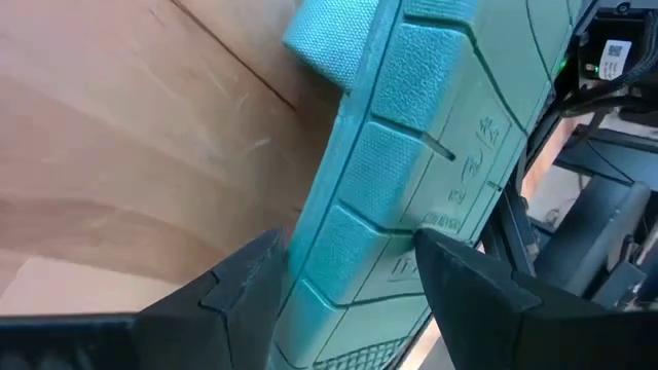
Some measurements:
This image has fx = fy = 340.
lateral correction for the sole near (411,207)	right
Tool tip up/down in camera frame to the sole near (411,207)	up
